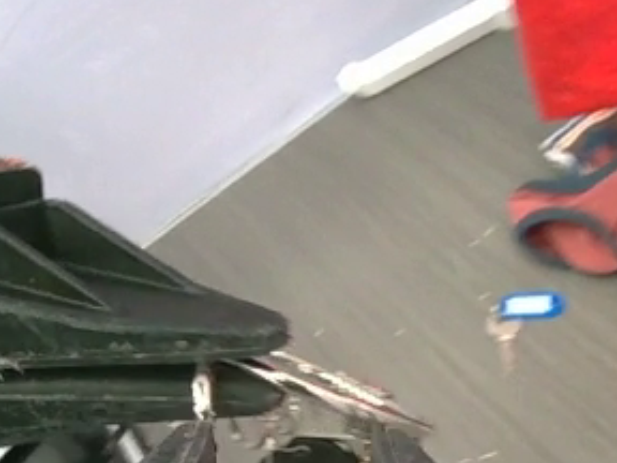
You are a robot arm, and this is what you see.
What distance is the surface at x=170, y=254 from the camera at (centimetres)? 82.5 cm
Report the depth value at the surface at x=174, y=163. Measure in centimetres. 88.6 cm
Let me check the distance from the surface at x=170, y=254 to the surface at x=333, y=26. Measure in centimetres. 29.2 cm
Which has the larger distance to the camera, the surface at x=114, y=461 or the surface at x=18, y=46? the surface at x=18, y=46
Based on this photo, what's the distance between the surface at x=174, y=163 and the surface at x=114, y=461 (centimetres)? 37.8 cm
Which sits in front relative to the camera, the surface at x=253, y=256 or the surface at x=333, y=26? the surface at x=253, y=256
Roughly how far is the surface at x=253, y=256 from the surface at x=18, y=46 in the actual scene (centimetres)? 27.2 cm
